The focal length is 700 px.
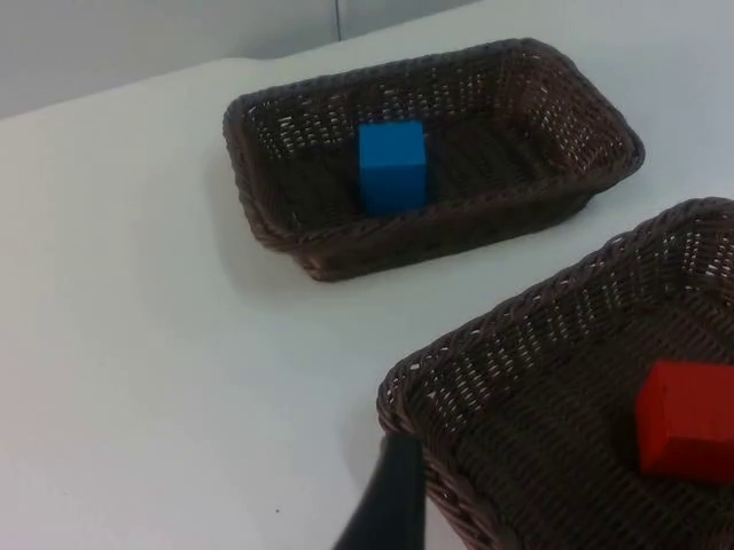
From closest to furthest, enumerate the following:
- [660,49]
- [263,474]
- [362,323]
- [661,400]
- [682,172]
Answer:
[661,400], [263,474], [362,323], [682,172], [660,49]

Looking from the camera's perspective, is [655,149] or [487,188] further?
[655,149]

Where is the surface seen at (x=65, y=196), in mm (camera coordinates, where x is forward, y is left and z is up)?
(615, 265, 79)

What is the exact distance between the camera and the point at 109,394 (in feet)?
1.57

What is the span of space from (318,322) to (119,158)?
275 millimetres

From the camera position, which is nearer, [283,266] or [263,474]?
[263,474]

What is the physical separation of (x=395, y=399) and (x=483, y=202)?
168 mm

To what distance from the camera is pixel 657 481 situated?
0.41 m

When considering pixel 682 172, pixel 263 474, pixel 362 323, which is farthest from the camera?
pixel 682 172

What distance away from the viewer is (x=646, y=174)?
0.60 metres

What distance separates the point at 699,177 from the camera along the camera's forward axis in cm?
59.4

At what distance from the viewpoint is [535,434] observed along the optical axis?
43.2 centimetres

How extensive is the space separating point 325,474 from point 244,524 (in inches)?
2.14

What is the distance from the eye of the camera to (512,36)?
756 mm

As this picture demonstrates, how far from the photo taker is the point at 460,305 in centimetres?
51.4

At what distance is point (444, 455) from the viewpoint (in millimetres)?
106

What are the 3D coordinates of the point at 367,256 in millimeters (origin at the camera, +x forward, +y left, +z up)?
(510, 3, 23)

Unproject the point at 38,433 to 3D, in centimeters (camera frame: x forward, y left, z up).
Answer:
(46.0, 21.6, -9.5)

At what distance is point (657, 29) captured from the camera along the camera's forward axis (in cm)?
74.9

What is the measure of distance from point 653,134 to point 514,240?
18.8 centimetres

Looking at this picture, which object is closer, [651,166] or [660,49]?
[651,166]

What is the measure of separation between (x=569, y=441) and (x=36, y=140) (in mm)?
550

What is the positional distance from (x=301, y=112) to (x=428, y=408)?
0.972 ft
